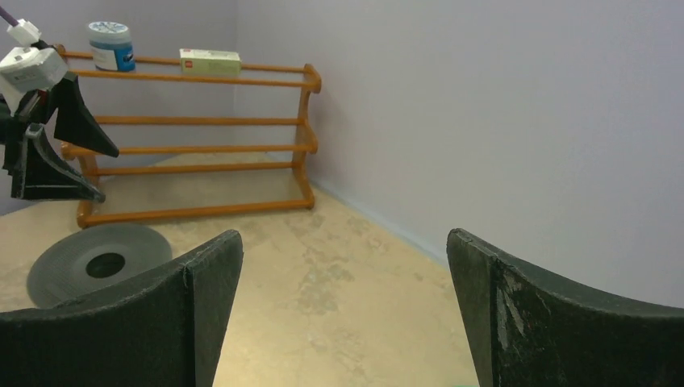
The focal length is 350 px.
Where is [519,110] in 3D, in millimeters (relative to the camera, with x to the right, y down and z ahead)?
(312, -163, 636)

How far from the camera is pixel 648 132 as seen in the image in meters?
0.542

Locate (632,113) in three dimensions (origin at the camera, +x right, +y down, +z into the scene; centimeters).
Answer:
(44.8, -13.6, 54.5)

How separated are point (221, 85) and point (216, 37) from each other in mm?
138

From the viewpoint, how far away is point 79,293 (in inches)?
20.63

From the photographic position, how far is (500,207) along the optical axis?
2.374 ft

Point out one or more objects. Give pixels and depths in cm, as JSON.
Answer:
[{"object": "reel", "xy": [64, 270], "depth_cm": 54.8}]

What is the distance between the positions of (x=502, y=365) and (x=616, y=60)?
0.629 meters

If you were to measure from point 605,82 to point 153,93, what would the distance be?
3.113 feet

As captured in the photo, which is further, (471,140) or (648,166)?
(471,140)

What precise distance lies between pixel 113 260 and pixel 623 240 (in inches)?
35.09

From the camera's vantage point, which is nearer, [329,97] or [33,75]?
[33,75]

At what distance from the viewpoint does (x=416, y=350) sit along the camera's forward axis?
2.097ft

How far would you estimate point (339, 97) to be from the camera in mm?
851

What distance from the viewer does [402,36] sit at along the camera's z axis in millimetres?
707

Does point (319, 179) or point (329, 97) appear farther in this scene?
point (319, 179)

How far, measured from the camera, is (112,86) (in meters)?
0.778

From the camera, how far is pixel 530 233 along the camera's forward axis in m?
0.708
